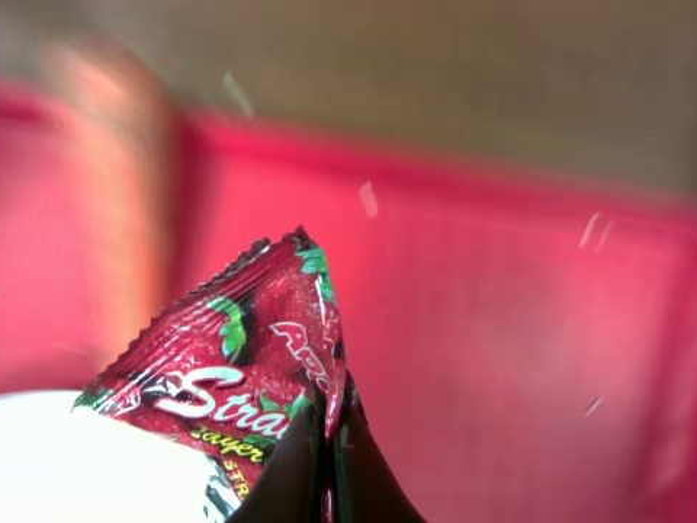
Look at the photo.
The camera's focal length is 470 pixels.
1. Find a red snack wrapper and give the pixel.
[247, 362]
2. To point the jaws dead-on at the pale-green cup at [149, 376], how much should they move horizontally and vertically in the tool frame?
I don't see the pale-green cup anywhere in the frame.
